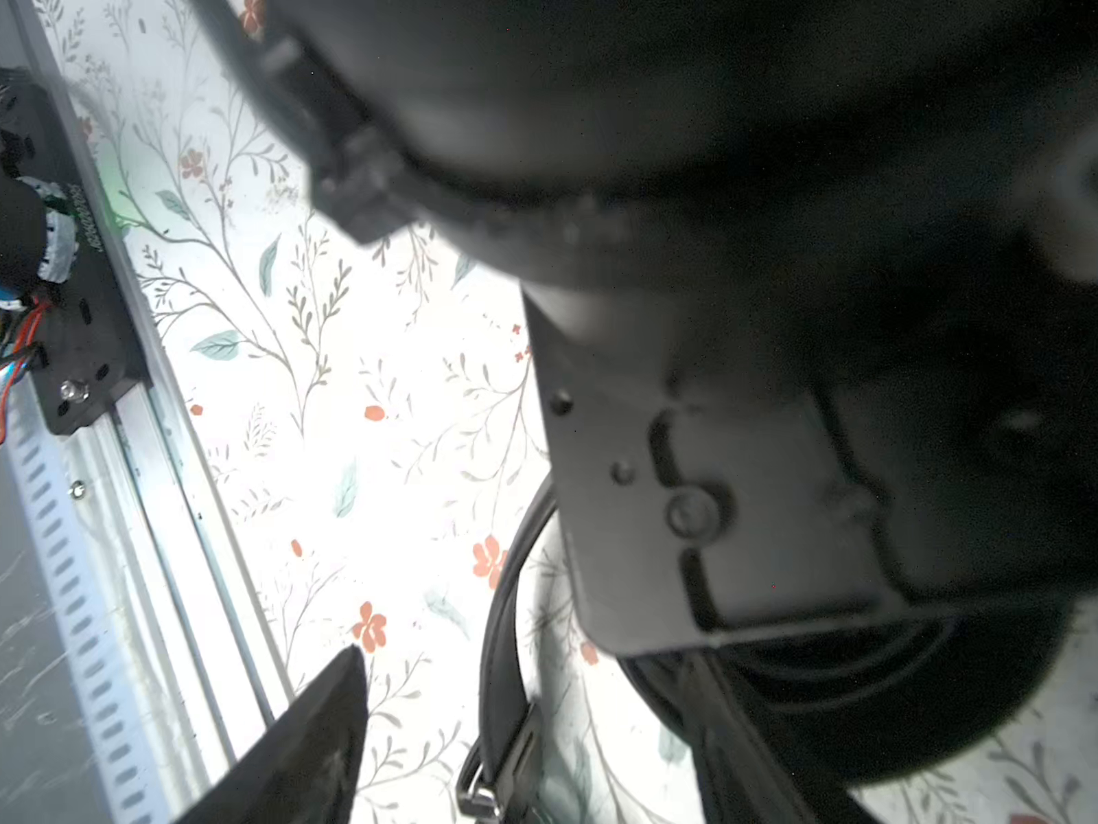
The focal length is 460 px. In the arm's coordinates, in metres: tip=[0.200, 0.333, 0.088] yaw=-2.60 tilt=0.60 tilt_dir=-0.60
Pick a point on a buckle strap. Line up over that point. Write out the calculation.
Buckle strap: pixel (505, 712)
Where the gripper would land: (592, 567)
Gap right in the picture ≈ -0.029 m
Gap up in the picture ≈ -0.046 m
Picture right, in the arm's axes = (cos(yaw), sin(yaw)) = (cos(-2.60), sin(-2.60)) = (-0.857, -0.516)
Picture up, in the arm's axes = (-sin(yaw), cos(yaw)) = (0.516, -0.857)
Move = gap right × picture right + gap up × picture up = -0.029 × (-0.857, -0.516) + (-0.046) × (0.516, -0.857) = (0.001, 0.054) m
New position = tip + move = (0.200, 0.333) + (0.001, 0.054) = (0.201, 0.387) m
Distance to move = √(0.001² + 0.054²) = 0.054 m
Lined up already (within 0.02 m)? 0.054 ≥ 0.02, so no
